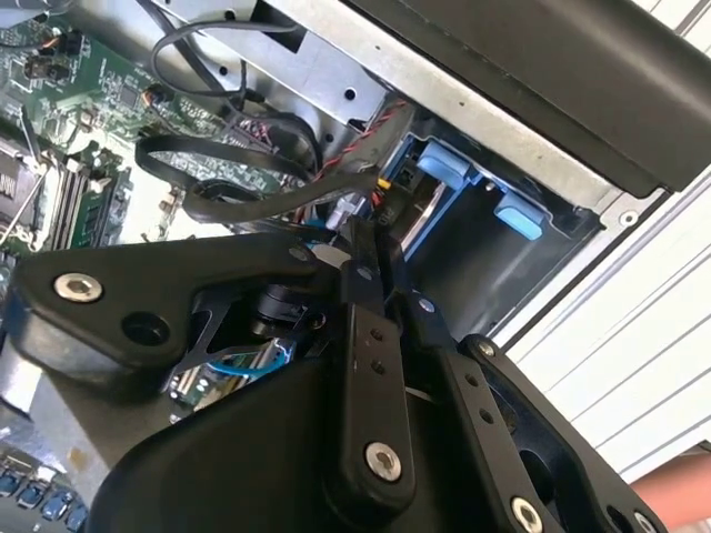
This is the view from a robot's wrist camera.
<question>Compute the depth of point (x=427, y=21) in camera coordinates.</question>
<answer>11.6 centimeters, roughly.</answer>
<question>Find the difference in distance from the camera, point (x=392, y=359) versus point (x=86, y=298).</question>
<answer>Point (x=392, y=359) is 2.0 centimeters farther back.</answer>
<question>Which one is closer to the lens, point (x=554, y=184) or point (x=503, y=310), in this image?</question>
<answer>Point (x=554, y=184), I think.</answer>
<question>How far off is point (x=319, y=61) from whoever took this picture?</question>
<answer>Close to 19.2 centimeters.</answer>
<question>Check whether the distance from the camera to point (x=700, y=271) exceeds 10 centimeters. Reply YES or NO.</question>
<answer>YES</answer>
